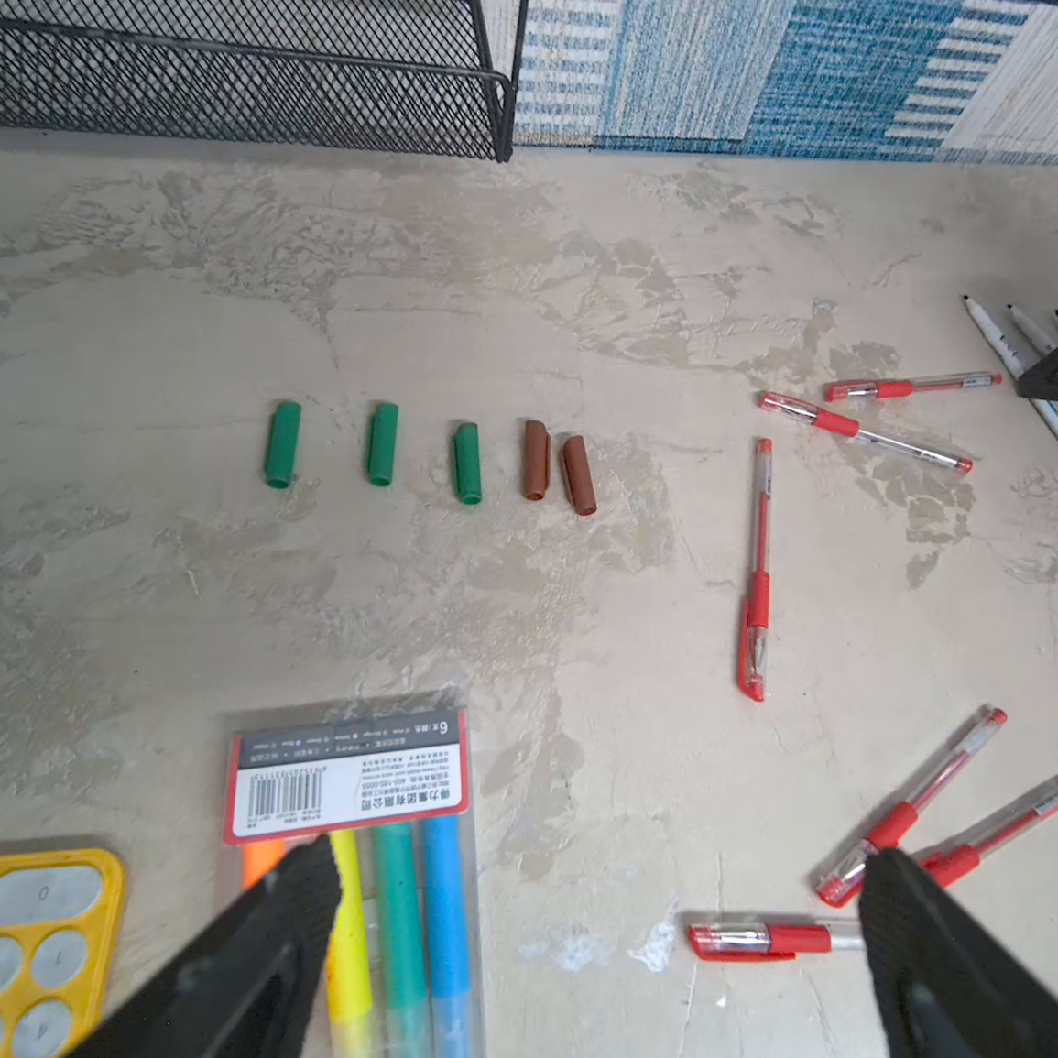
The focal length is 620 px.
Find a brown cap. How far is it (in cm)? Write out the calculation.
Location: (573, 460)
Opposite edges: (569, 438), (586, 515)
Apparent size = sqrt((586 - 569)^2 + (515 - 438)^2) = 79 px
Physical size ≈ 4.2 cm
Depth = focal length * physical size / apparent size = 620 * 4.2 / 79 = 33.0 cm
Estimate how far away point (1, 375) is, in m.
0.297
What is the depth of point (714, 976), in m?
0.263
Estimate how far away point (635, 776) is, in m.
0.288
